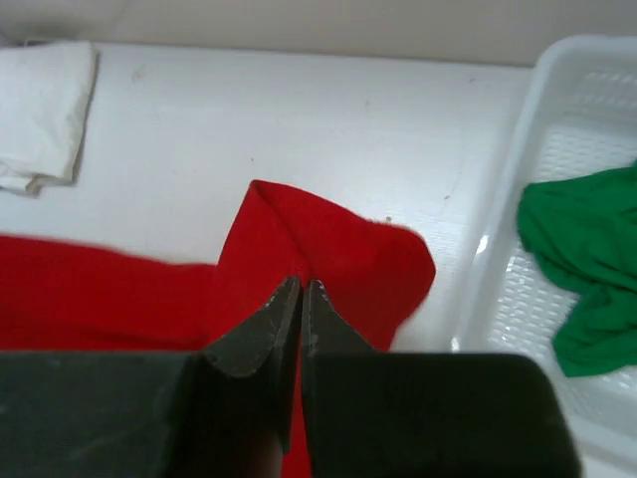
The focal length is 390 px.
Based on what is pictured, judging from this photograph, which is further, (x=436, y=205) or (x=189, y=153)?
(x=189, y=153)

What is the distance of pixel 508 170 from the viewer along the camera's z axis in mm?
371

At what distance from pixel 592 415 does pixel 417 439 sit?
481 millimetres

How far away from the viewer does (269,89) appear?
1.801 ft

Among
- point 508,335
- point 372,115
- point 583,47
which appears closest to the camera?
point 583,47

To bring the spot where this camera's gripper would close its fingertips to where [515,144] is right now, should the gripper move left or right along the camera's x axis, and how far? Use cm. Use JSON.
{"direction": "right", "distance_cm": 19.4}

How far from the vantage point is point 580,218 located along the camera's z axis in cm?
38.8

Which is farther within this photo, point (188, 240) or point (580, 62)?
point (188, 240)

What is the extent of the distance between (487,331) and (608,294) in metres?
0.119

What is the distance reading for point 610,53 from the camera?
0.351 m

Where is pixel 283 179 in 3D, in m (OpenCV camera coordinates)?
(-0.048, -0.087, 0.521)

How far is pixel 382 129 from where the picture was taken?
49.9 cm

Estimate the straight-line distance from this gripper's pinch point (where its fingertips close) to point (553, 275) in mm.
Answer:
359

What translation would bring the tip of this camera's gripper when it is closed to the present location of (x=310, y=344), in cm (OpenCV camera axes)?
(0.4, 0.5, -6.5)

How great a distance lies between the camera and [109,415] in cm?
3.1

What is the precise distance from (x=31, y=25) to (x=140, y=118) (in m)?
0.236

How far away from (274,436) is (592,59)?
1.442 ft

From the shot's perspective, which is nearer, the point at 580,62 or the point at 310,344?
the point at 310,344

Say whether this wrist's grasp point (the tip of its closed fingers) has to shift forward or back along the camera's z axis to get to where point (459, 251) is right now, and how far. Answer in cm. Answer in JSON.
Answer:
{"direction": "forward", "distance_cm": 30.1}

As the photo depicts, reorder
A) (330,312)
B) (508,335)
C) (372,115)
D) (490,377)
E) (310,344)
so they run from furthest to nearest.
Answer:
(372,115) > (508,335) > (330,312) > (310,344) > (490,377)

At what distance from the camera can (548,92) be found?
384 millimetres

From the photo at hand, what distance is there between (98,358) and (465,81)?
0.537 meters

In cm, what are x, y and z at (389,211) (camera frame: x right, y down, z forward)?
(8.7, -4.1, 47.9)

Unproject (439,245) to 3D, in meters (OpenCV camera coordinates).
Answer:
(0.142, 0.001, 0.458)

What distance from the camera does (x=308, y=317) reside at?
10.4cm

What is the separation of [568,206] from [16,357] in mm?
463

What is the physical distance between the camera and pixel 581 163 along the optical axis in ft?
1.393
